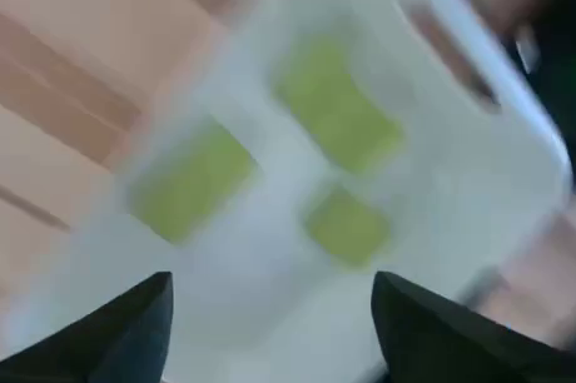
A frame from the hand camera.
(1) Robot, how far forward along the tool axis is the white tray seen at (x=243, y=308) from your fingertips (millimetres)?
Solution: 117 millimetres
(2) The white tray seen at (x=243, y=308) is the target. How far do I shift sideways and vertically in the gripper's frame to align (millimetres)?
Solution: left: 7 millimetres, down: 80 millimetres
